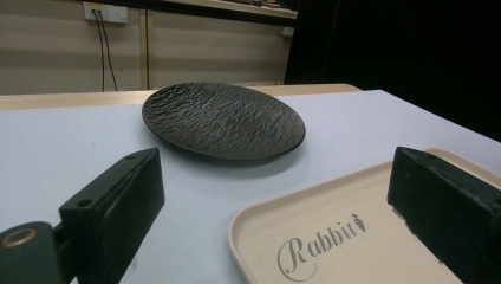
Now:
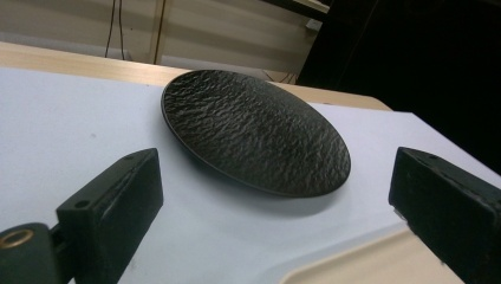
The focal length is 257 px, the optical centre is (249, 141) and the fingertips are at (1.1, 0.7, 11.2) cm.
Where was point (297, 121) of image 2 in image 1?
[261, 110]
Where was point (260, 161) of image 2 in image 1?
[227, 143]
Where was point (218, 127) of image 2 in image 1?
[191, 124]
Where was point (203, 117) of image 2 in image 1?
[179, 119]
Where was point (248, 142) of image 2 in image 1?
[217, 131]
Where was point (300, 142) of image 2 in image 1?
[264, 125]
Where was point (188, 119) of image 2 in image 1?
[166, 121]
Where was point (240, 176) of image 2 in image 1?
[208, 152]
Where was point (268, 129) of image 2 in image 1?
[236, 120]
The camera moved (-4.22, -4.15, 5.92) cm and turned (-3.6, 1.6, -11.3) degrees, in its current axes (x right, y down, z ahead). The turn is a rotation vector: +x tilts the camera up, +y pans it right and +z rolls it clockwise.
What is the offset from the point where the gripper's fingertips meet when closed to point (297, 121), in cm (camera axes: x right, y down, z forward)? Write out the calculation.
Match in image 1: (261, 110)
Lens distortion: small
With the camera's turn undone = (261, 110) rotated by (3.6, -1.6, 11.3) degrees = (261, 96)
Shift in x = 261 - 297 = -36 px
Pixels from centre = 261 - 249 = 12 px
Depth = (focal length * move right - pixels from centre * move ahead) / shift = (257 * (-4.22) - 12 * 5.92) / (-36) = (-1084.54 - 71.04) / (-36) = -1155.58 / (-36) = 32.1 cm
Right of the camera = (x - centre x) * depth / focal length = (297 - 249) * 32.1 / 257 = 6.0 cm
Down from the camera = (y - centre y) * depth / focal length = (121 - 141) * 32.1 / 257 = -2.5 cm
From the fingertips = (right, down, depth) - fingertips = (6.0, -2.5, 32.1) - (1.1, 0.7, 11.2) = (4.9, -3.2, 20.9) cm
Between the fingers? no
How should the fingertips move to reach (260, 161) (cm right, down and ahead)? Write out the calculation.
Match in image 1: (227, 143)
Lens distortion: small
With the camera's turn undone = (227, 143) rotated by (3.6, -1.6, 11.3) degrees = (221, 122)
Shift in x = 221 - 260 = -39 px
Pixels from centre = 221 - 249 = -28 px
Depth = (focal length * move right - pixels from centre * move ahead) / shift = (257 * (-4.22) - (-28) * 5.92) / (-39) = (-1084.54 - (-165.76)) / (-39) = -918.78 / (-39) = 23.6 cm
Right of the camera = (x - centre x) * depth / focal length = (260 - 249) * 23.6 / 257 = 1.0 cm
Down from the camera = (y - centre y) * depth / focal length = (161 - 141) * 23.6 / 257 = 1.8 cm
From the fingertips = (right, down, depth) - fingertips = (1.0, 1.8, 23.6) - (1.1, 0.7, 11.2) = (-0.1, 1.1, 12.4) cm
Between the fingers? no
